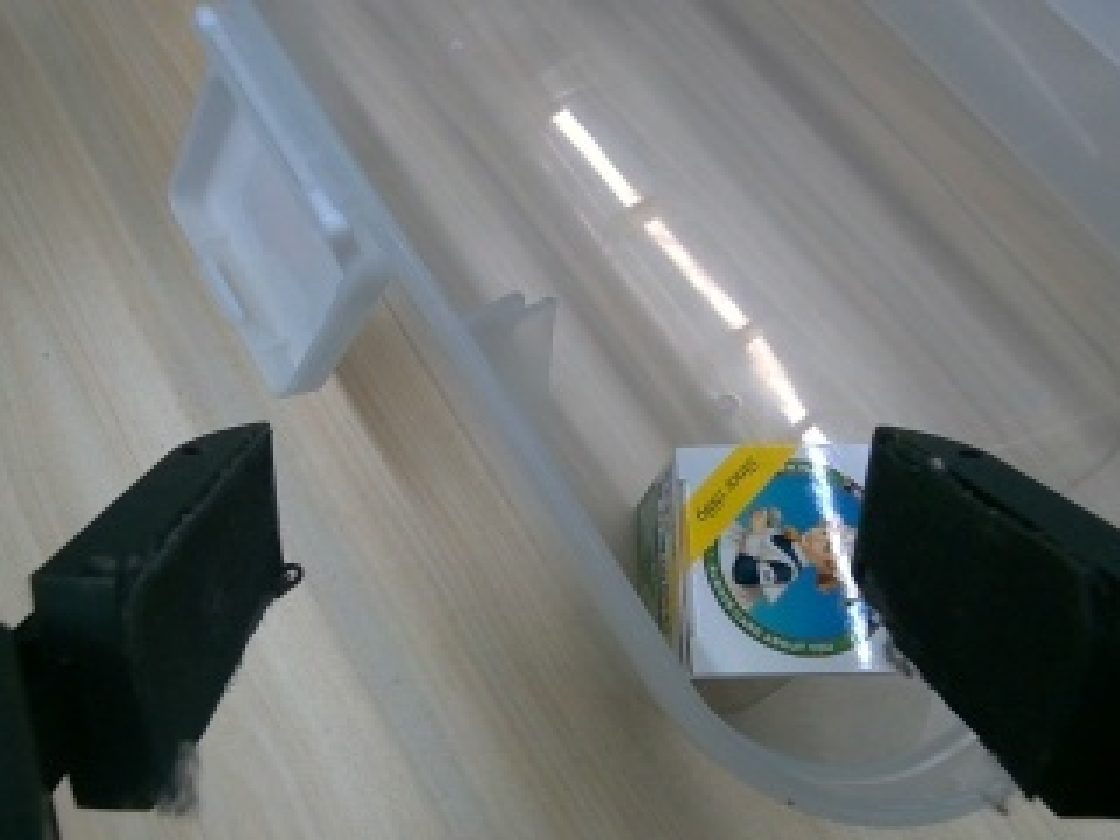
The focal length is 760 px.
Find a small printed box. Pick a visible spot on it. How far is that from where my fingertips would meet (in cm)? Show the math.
Where the fingertips would meet: pixel (559, 463), depth ≈ 11.2 cm
Small printed box: pixel (750, 509), depth ≈ 15.2 cm
Forward = object depth - fingertip depth = 15.2 - 11.2 = 4.0 cm
Right of the fingertips ≈ 4.1 cm
Down from the fingertips ≈ 1.1 cm
Distance = √(forward² + right² + down²) = √(4.0² + 4.1² + 1.1²) = 5.8 cm
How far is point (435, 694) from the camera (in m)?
0.206
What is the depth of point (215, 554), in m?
0.079
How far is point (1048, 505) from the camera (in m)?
0.074
